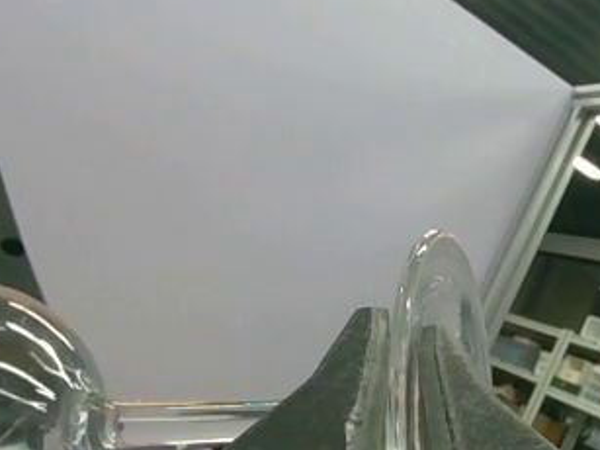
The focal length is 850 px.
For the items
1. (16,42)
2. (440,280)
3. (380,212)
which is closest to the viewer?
(440,280)

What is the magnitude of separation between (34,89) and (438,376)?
746 mm

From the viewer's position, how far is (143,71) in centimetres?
82.1

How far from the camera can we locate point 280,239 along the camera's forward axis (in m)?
0.877

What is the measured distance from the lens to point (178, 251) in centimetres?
84.9

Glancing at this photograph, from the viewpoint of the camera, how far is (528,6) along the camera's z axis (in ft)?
10.748

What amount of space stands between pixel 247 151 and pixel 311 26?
143 mm

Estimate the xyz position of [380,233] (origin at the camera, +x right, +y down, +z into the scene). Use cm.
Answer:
(8.9, 0.9, 91.1)

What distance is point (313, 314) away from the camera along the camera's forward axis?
0.898 m

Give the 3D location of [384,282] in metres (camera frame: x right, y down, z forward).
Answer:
(0.094, 0.063, 0.919)

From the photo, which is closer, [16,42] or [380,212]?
[16,42]

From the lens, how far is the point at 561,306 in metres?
5.161

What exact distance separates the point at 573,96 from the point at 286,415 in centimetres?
92.8

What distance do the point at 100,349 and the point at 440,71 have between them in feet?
1.481

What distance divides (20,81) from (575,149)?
588mm

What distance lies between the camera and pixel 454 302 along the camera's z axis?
0.139 m

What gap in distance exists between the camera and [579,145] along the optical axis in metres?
0.945

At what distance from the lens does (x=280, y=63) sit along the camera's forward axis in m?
0.857

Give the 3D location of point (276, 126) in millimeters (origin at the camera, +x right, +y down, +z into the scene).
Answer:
(-21, -100, 863)

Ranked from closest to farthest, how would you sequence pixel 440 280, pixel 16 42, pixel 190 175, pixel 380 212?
pixel 440 280, pixel 16 42, pixel 190 175, pixel 380 212

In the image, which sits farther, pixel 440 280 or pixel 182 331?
pixel 182 331

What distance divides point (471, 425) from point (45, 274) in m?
0.764
